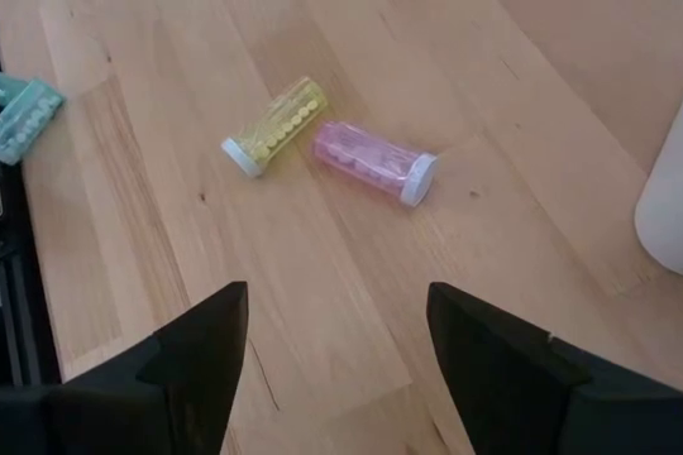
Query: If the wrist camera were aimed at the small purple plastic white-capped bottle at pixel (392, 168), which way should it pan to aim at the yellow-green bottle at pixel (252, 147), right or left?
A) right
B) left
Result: B
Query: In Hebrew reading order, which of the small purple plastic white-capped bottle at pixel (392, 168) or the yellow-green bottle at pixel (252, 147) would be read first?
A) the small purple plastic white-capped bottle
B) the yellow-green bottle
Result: A
